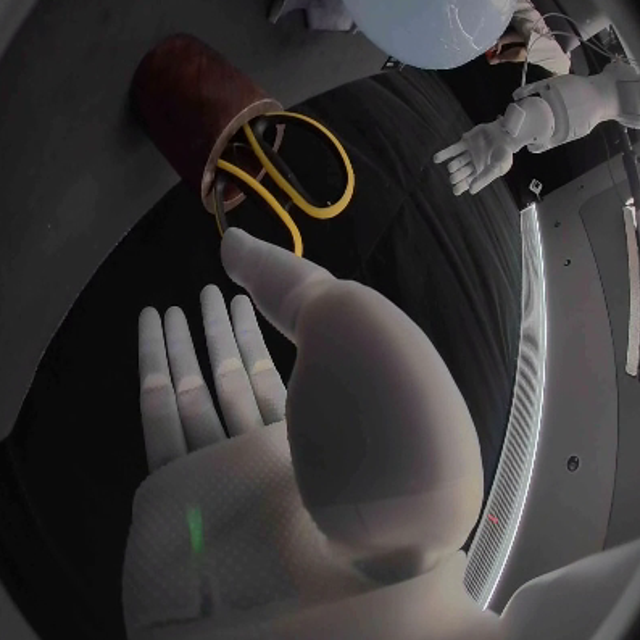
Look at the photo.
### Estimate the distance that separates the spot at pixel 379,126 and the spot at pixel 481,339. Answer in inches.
42.1 inches

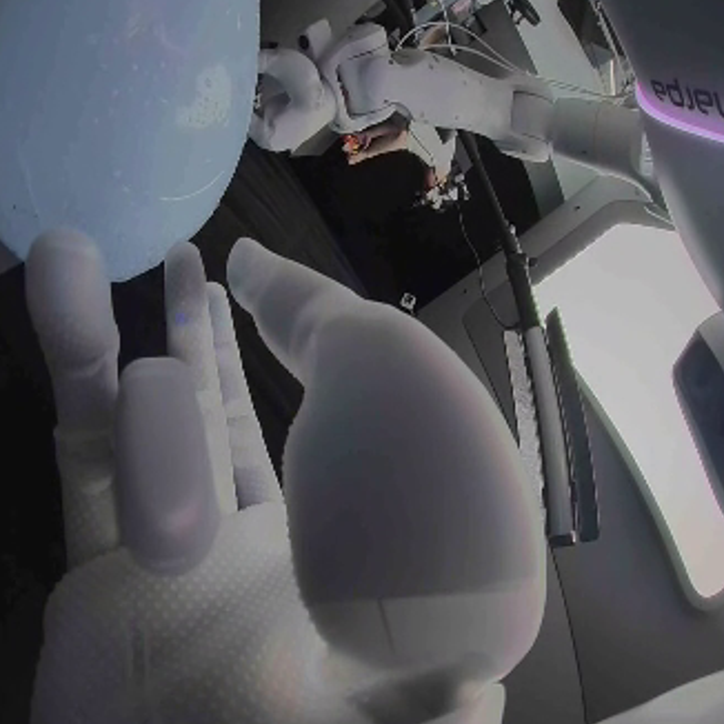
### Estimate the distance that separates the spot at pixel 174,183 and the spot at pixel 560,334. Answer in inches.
26.4 inches

